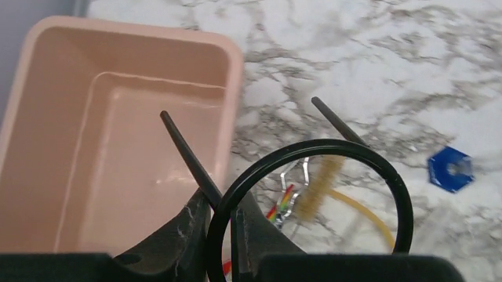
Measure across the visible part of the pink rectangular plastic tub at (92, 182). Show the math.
Real size ≈ 21.5 cm
Edge pixels: (2, 129), (228, 163)
Size in the image = √((228 − 2)² + (163 − 129)²) = 229 px
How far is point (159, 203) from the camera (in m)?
0.437
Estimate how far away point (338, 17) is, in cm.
45.8
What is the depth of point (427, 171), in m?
0.419
